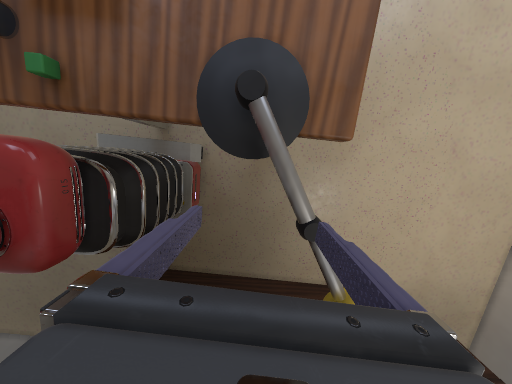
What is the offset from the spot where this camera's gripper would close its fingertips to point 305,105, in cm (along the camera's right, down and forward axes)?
(9.9, -21.5, 17.6)

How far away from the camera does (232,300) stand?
6.6cm

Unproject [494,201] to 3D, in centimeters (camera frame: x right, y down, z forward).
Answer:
(161.3, 6.4, 124.3)

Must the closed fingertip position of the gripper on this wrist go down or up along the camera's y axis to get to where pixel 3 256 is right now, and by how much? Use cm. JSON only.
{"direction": "down", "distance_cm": 11.4}

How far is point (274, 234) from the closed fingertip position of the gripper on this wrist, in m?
1.137

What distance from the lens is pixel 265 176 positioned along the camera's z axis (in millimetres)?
1224

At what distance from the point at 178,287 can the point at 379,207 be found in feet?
4.849

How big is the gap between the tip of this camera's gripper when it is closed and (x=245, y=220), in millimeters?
1095

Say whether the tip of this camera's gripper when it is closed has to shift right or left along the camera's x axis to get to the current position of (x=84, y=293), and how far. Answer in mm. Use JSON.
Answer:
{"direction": "left", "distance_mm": 61}

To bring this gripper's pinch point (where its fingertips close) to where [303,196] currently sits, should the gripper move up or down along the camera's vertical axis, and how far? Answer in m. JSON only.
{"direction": "up", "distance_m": 0.028}

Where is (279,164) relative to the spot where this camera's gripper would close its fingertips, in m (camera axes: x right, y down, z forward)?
(0.037, -0.083, 0.112)

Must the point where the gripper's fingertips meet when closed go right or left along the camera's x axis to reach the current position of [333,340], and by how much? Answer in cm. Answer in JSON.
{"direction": "right", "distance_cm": 2.0}

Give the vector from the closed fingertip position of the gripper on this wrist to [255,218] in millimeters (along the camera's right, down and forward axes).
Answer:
(-7, 149, 1077)

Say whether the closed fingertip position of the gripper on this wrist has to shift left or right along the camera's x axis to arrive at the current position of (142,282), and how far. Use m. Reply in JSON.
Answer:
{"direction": "left", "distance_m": 0.047}

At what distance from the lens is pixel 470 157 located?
1188mm

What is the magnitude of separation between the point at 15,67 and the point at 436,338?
715 mm

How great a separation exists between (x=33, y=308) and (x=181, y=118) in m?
2.180

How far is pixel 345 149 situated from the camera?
3.887 feet

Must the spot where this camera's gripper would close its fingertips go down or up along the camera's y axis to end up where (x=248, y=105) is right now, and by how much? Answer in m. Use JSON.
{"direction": "up", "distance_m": 0.181}

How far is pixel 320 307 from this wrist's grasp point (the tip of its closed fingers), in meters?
0.138
